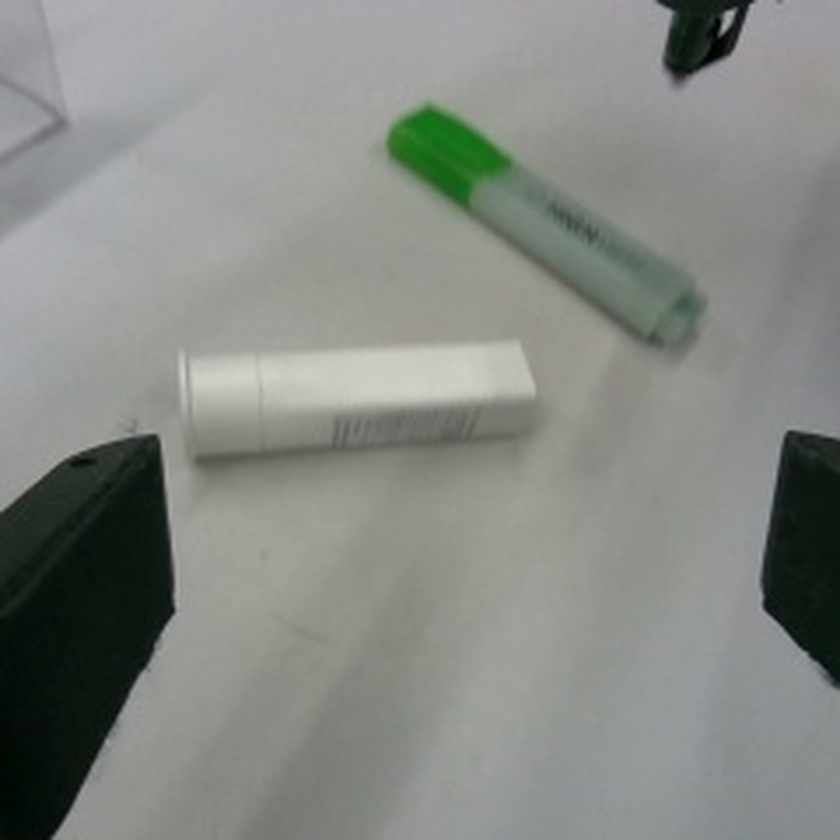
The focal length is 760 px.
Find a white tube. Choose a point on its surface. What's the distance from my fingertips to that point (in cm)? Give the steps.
Where the fingertips would meet: pixel (474, 470), depth ≈ 11.4 cm
White tube: pixel (358, 393), depth ≈ 18.6 cm
Ahead = object depth - fingertip depth = 18.6 - 11.4 = 7.2 cm
Right of the fingertips ≈ -2.2 cm
Down from the fingertips ≈ -1.4 cm
Total distance = √(ahead² + right² + down²) = √(7.2² + (-2.2)² + (-1.4)²) = 7.7 cm
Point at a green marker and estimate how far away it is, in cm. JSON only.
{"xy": [544, 229], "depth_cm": 24.3}
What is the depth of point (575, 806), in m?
0.161
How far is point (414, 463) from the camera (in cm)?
20.3
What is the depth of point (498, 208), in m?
0.250
